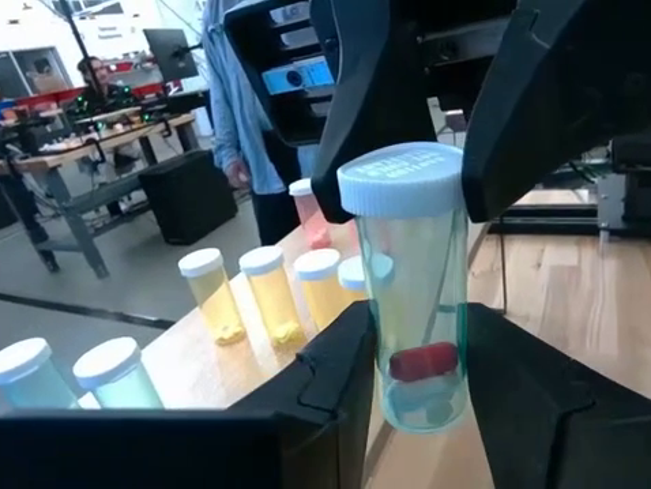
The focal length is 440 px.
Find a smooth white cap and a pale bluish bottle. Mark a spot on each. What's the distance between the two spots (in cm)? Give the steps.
Smooth white cap: at (108, 361), depth ≈ 19.4 cm
Pale bluish bottle: at (399, 183), depth ≈ 7.8 cm
Difference in the image plane ≈ 14.0 cm
Depth difference = 19.4 - 7.8 = 11.6 cm
Distance = √(difference in the image plane² + depth difference²) = √(14.0² + 11.6²) = 18.2 cm
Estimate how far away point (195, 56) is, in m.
3.819
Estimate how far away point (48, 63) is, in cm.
383.7
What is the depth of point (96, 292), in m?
2.760
